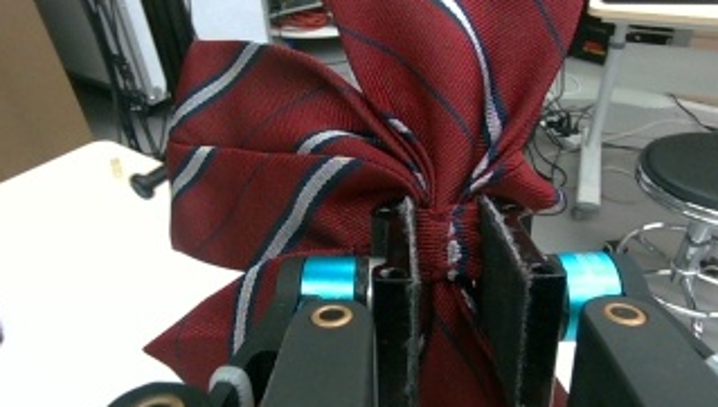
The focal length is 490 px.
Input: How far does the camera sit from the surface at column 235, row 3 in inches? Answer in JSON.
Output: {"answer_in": 90.0}
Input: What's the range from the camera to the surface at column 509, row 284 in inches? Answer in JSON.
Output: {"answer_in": 3.1}
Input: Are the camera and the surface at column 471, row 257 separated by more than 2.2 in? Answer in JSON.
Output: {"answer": true}
